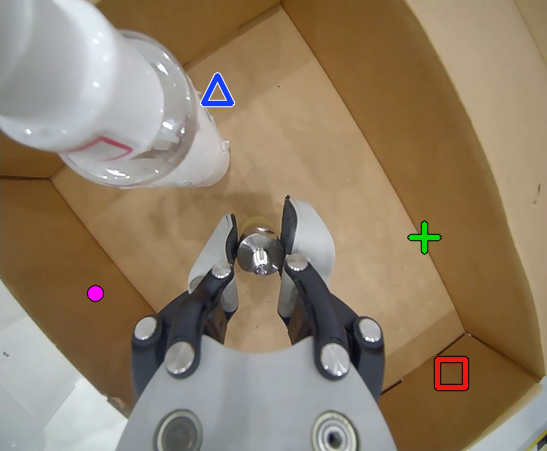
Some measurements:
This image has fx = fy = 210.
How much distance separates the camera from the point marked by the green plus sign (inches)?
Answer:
roughly 5.9 inches
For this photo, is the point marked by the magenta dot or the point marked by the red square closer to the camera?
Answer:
the point marked by the magenta dot
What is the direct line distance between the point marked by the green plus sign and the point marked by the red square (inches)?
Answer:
roughly 4.7 inches
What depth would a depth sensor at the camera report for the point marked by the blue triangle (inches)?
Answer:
roughly 5.3 inches
